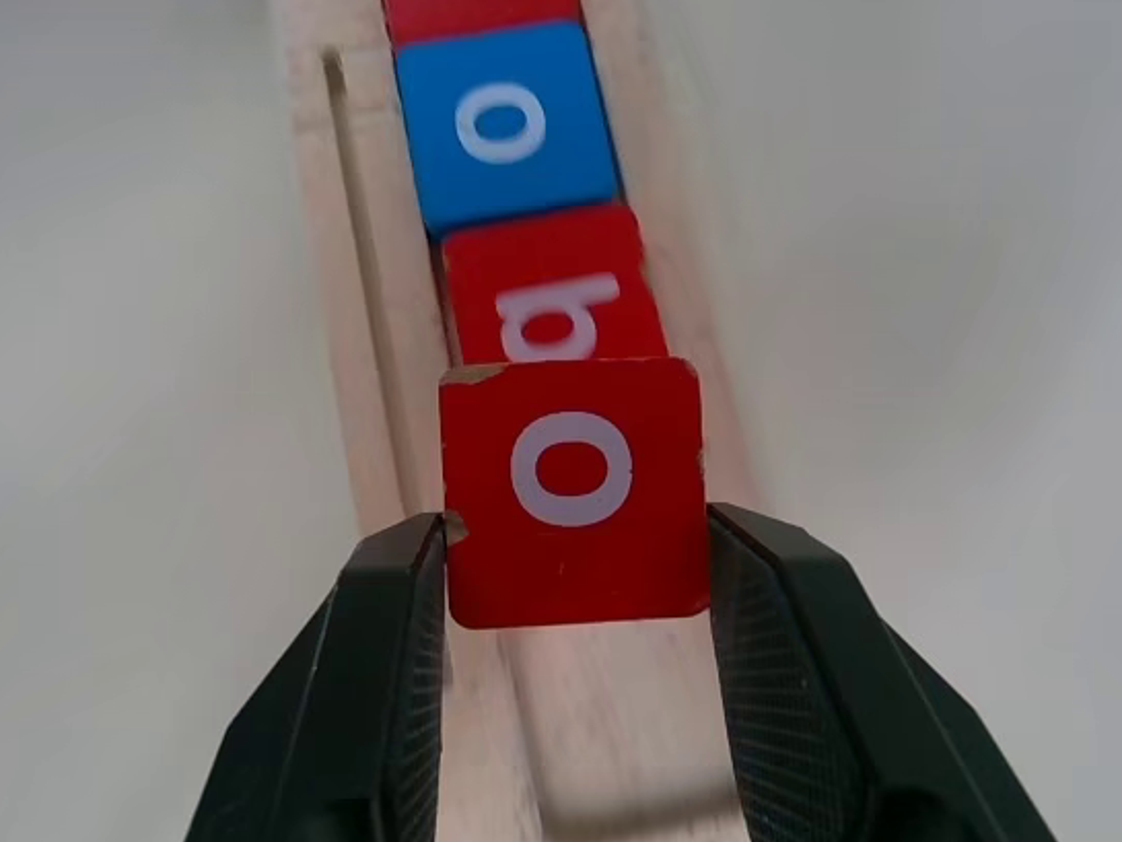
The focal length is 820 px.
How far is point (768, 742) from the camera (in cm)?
7.5
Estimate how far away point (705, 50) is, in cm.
14.4
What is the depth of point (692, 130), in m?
0.141
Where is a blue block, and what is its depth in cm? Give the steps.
Pixel: (507, 124)
Edges: (410, 142), (601, 107)
Apparent size = √((601 - 410)² + (142 - 107)²) = 194 px
Physical size ≈ 3.3 cm
Depth = focal length · physical size / apparent size = 820 · 3.3 / 194 = 13.9 cm
